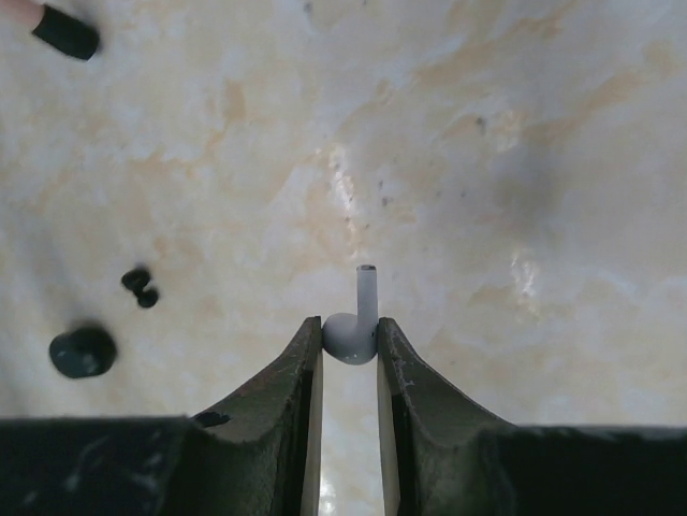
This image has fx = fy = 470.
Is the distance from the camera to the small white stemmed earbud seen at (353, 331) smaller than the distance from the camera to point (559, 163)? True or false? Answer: true
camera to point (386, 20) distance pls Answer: Approximately 0.174 metres.
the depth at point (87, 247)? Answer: Approximately 0.332 metres.
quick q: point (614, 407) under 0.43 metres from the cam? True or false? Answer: true
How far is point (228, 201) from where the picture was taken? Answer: I'd say 0.249 metres.
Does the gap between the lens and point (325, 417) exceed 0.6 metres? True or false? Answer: false
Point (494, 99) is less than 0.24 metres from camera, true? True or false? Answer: true
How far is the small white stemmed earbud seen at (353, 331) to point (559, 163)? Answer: About 0.096 metres apart.
